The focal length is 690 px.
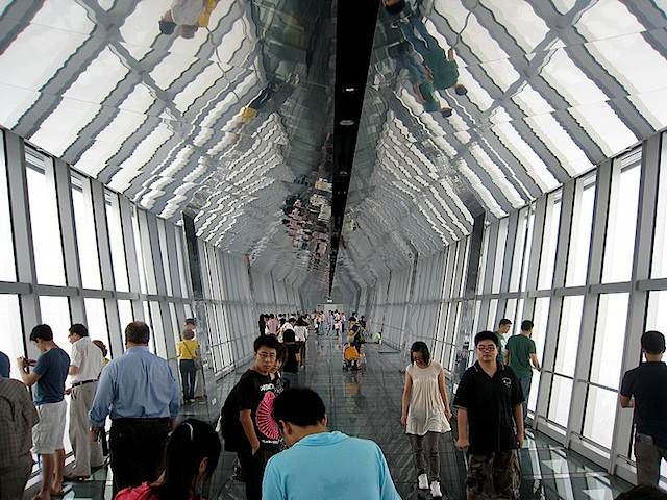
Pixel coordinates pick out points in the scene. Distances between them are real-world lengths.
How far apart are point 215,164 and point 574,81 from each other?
6.25 meters

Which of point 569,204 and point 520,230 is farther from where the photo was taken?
point 520,230

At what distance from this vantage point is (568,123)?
28.4ft

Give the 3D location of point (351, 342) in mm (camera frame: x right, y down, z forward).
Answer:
(545, 2754, 20703)

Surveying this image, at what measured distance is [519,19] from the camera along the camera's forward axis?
16.5 feet

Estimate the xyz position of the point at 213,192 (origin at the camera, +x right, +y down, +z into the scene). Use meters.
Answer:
(-2.46, -1.18, 14.19)

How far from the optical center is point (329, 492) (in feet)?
8.64

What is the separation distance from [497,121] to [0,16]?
18.7ft

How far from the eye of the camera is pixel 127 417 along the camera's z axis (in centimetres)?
549

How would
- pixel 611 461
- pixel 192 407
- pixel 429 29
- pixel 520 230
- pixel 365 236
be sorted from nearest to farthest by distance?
pixel 429 29, pixel 611 461, pixel 192 407, pixel 520 230, pixel 365 236

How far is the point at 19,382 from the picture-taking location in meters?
4.87

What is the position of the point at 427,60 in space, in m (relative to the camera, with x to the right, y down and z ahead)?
(0.82, -1.64, 6.02)

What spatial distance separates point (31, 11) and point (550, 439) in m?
9.64

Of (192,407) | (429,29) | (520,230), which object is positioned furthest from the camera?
(520,230)

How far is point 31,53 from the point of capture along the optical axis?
5906 millimetres

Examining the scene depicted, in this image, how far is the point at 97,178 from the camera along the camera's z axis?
496 inches

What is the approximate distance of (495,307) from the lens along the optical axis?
18.5 m

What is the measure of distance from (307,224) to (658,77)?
1388 centimetres

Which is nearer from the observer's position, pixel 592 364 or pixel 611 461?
pixel 611 461

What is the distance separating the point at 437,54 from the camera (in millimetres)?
5859

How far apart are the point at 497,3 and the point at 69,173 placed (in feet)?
26.8

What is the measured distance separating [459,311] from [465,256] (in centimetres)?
183
